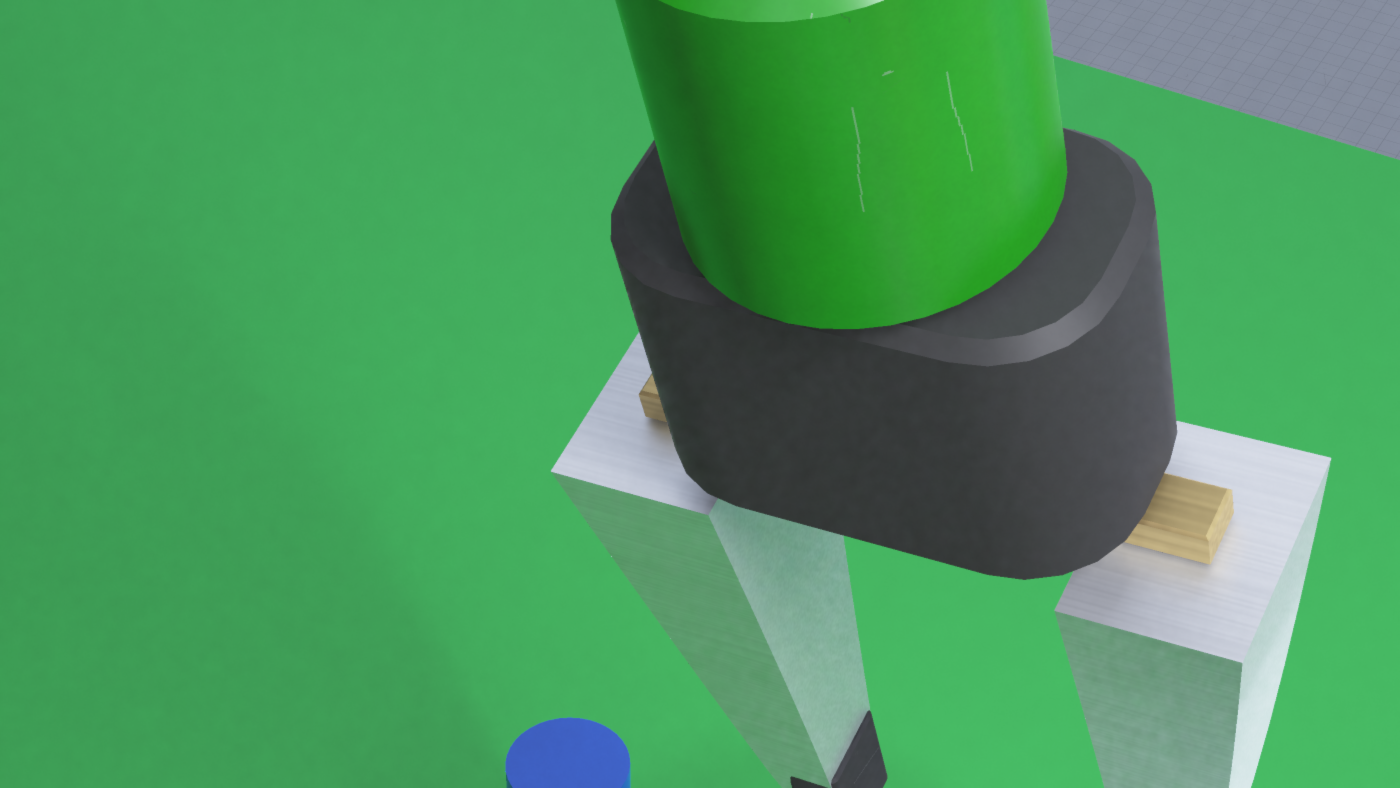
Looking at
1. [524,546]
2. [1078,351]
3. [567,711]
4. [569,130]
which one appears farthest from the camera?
[569,130]

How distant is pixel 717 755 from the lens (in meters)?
0.829

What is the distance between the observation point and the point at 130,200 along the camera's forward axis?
1044 millimetres

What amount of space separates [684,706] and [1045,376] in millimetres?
526

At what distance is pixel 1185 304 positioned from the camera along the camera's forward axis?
1.000 m

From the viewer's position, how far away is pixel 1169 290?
1.006 m

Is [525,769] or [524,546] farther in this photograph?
[524,546]

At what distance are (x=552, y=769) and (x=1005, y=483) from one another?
1.084 ft

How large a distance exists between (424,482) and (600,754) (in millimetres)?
277

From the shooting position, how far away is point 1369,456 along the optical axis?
36.87 inches

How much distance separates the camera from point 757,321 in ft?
1.121

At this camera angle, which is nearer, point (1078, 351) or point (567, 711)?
point (1078, 351)

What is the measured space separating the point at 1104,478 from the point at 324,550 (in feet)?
1.891

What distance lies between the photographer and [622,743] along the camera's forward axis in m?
0.664

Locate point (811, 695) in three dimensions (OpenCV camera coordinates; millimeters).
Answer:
(18, 48, 438)

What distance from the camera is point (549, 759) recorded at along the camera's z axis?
66.0 centimetres

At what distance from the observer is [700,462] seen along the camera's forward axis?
0.374m

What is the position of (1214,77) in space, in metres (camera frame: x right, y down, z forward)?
(0.489, -0.301, 2.609)

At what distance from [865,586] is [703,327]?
0.545 meters

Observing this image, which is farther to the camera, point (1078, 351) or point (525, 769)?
point (525, 769)

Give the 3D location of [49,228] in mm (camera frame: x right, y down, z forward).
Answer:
(-244, -62, 1030)

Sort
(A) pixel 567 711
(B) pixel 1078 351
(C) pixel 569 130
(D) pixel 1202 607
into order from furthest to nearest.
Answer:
(C) pixel 569 130, (A) pixel 567 711, (D) pixel 1202 607, (B) pixel 1078 351

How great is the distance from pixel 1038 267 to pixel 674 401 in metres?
0.058
